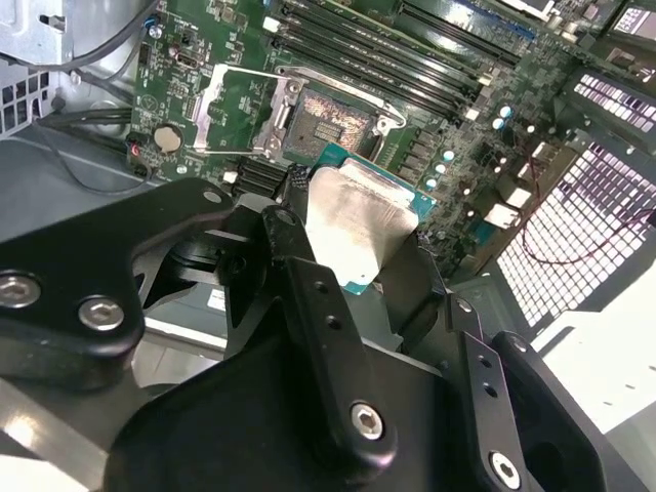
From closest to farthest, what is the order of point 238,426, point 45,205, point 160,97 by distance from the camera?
point 238,426 → point 45,205 → point 160,97

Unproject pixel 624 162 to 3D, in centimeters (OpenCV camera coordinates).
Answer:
(18.0, -4.9, 24.2)

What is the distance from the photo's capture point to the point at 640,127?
21.6 centimetres

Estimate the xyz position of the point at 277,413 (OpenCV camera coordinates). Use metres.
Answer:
(-0.008, 0.027, 0.065)

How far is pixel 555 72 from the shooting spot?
28.1cm

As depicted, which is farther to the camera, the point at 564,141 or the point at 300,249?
the point at 564,141

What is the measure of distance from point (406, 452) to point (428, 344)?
0.041 m

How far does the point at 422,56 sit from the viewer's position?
275 millimetres

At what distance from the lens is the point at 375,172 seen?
0.457ft

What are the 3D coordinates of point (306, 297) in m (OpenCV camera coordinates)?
(-0.004, 0.011, 0.080)

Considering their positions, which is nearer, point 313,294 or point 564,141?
point 313,294

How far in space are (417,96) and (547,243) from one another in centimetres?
13.8

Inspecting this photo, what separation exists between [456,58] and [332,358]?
0.268 m

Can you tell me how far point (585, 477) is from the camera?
0.268 feet

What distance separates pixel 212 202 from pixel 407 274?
6.8 cm

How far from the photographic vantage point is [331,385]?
64 millimetres

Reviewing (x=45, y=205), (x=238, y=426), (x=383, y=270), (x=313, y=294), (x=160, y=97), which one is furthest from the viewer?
(x=160, y=97)

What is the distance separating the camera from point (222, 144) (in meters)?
0.318

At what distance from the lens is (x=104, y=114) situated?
314 mm

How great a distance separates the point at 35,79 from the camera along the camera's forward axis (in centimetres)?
28.1

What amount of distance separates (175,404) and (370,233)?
3.75 inches

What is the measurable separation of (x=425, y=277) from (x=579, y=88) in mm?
231

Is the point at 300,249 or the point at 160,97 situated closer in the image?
the point at 300,249
